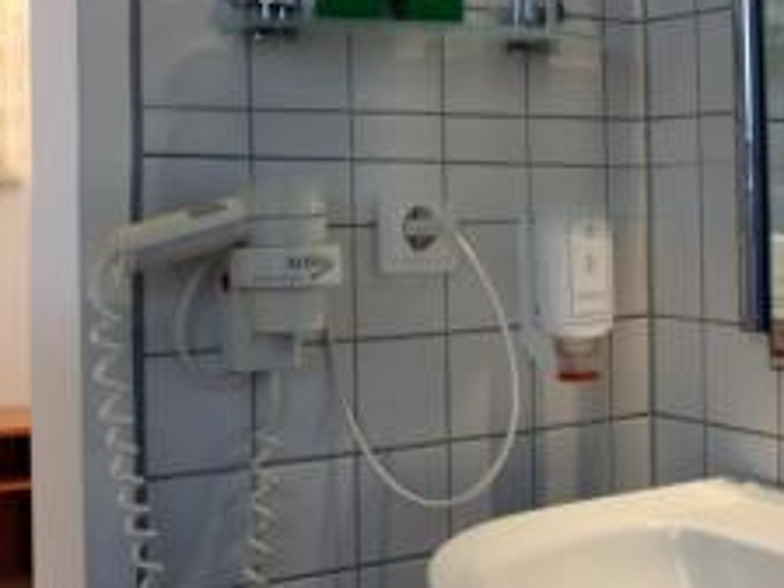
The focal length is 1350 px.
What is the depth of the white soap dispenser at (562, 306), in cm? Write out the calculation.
Edge pixels: (565, 209), (571, 383)
Actual span ≈ 17.6 cm
Apparent span = √((571 - 565)² + (383 - 209)²) = 174 px
Depth = focal length × actual span / apparent span = 1350 × 17.6 / 174 = 136.6 cm
